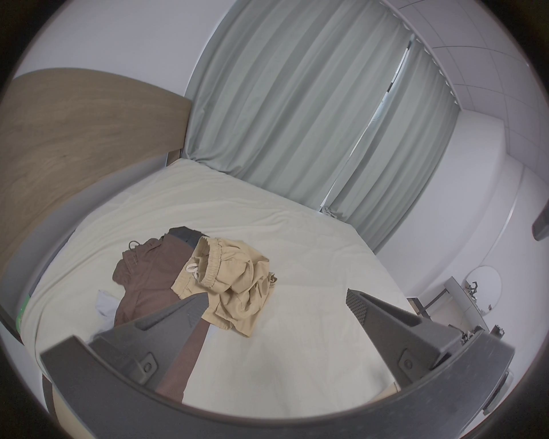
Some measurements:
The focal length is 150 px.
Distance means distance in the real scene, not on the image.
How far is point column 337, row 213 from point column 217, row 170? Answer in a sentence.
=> From point column 337, row 213 to point column 217, row 170 it is 131.9 cm.
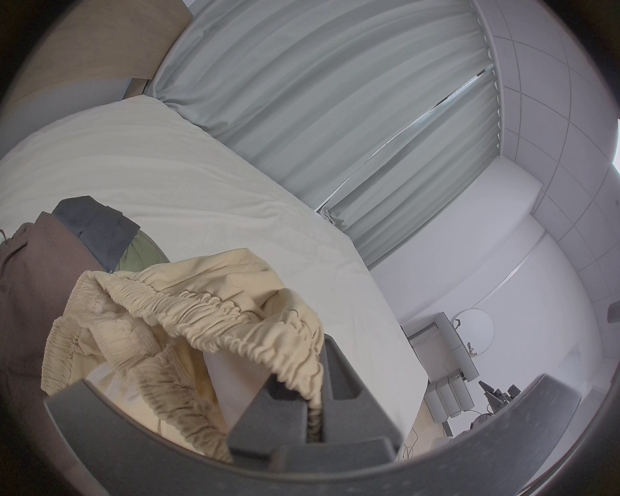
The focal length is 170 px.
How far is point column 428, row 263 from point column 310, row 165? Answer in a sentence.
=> From point column 428, row 263 to point column 310, row 165 it is 189.9 cm.
